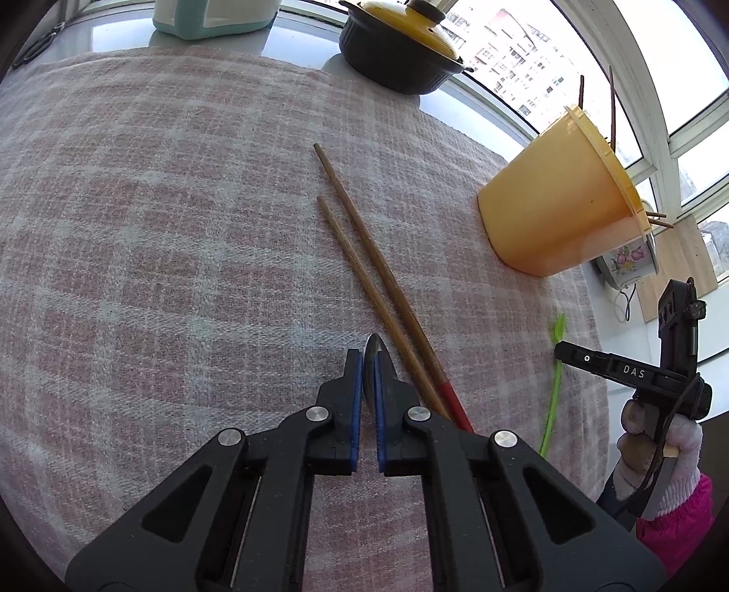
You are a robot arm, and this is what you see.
What distance separates the surface at (568, 327) from the surface at (541, 280)?
7.6 cm
The surface at (214, 205) nearer to the lens than the surface at (541, 280)? Yes or no?
yes
If you stretched a string from the surface at (443, 239) straight to the surface at (200, 284), how long would it be?
16.6 cm
Depth reading at the surface at (443, 239)?
20.5 cm
Please report the distance between the lens and the surface at (200, 284).
11.3 cm
What's the camera depth reading for the surface at (252, 309)?
12.2 cm
Which one's further back, the surface at (568, 327) or the surface at (344, 483)?
the surface at (568, 327)
Checking: how far is the surface at (252, 309) from the surface at (214, 205)?
6.1 cm
